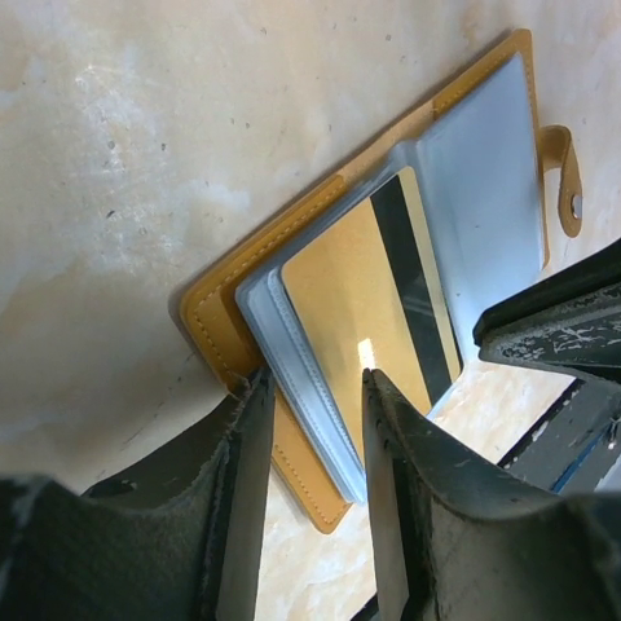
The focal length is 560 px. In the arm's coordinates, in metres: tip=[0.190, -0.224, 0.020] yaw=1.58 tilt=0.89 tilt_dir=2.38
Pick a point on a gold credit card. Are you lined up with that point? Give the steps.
Gold credit card: pixel (360, 277)
Spot straight below the gripper: (303, 377)
Error right in the image ≈ 0.020 m
Error up in the image ≈ 0.025 m
Image right, in the arm's axes = (cos(yaw), sin(yaw)) = (cos(1.58), sin(1.58)) = (-0.009, 1.000)
Image up, in the arm's axes = (-sin(yaw), cos(yaw)) = (-1.000, -0.009)
Move = error right · image right + error up · image up = 0.020 · (-0.009, 1.000) + 0.025 · (-1.000, -0.009) = (-0.025, 0.020) m
Target = tip + move = (0.190, -0.224) + (-0.025, 0.020) = (0.165, -0.204) m
Distance to move = √((-0.025)² + 0.020²) = 0.032 m
Lined up (within 0.02 m)? 0.032 ≥ 0.02, so no
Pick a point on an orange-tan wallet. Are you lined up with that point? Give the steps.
Orange-tan wallet: pixel (215, 324)
Spot straight below the gripper: (303, 377)
Error right in the image ≈ -0.023 m
Error up in the image ≈ 0.018 m
Image right, in the arm's axes = (cos(yaw), sin(yaw)) = (cos(1.58), sin(1.58)) = (-0.009, 1.000)
Image up, in the arm's axes = (-sin(yaw), cos(yaw)) = (-1.000, -0.009)
Move = error right · image right + error up · image up = -0.023 · (-0.009, 1.000) + 0.018 · (-1.000, -0.009) = (-0.018, -0.023) m
Target = tip + move = (0.190, -0.224) + (-0.018, -0.023) = (0.172, -0.247) m
Distance to move = √((-0.018)² + (-0.023)²) = 0.029 m
Lined up (within 0.02 m)? 0.029 ≥ 0.02, so no
